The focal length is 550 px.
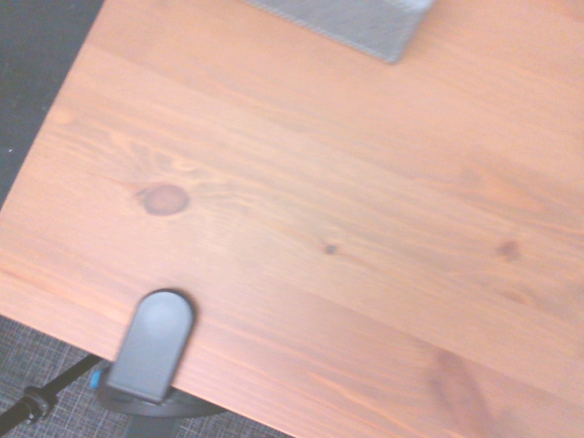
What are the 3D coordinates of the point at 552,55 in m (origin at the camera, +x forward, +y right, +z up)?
(0.364, 0.170, 0.108)

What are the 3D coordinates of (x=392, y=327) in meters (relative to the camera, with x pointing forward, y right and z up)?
(0.356, 0.065, -0.069)

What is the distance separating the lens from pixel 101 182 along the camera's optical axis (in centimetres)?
36.2

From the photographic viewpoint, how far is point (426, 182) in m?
0.36

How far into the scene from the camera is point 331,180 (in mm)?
362

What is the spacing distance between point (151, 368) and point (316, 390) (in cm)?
10.5

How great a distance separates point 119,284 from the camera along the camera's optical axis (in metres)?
0.36

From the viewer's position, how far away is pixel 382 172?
0.36m

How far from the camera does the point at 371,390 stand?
35.4cm

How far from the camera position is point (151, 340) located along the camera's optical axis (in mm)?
351

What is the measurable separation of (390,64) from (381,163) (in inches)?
2.62

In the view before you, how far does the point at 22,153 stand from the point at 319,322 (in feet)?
0.73

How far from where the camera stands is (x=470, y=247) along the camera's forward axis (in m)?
0.36

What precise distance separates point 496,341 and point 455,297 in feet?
0.12

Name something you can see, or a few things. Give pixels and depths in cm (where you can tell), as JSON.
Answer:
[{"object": "hook", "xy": [155, 346], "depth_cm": 35.1}, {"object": "headphone", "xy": [146, 408]}]
